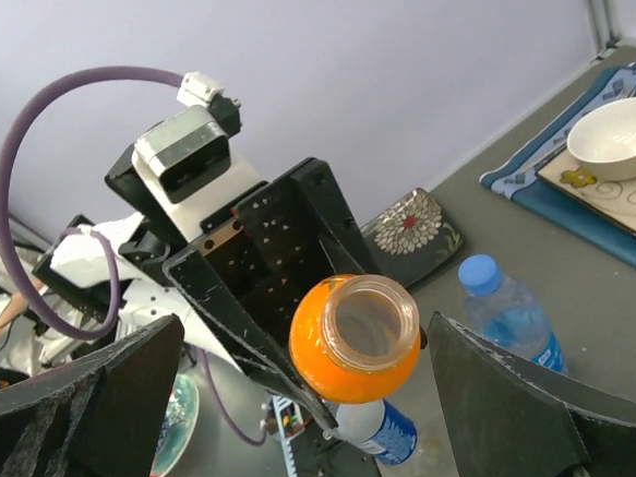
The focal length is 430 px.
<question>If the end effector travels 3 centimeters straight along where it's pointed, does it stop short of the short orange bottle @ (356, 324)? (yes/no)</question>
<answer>No.</answer>
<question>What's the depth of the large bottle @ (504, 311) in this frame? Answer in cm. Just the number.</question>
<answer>38</answer>
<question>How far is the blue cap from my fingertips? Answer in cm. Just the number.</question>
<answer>25</answer>
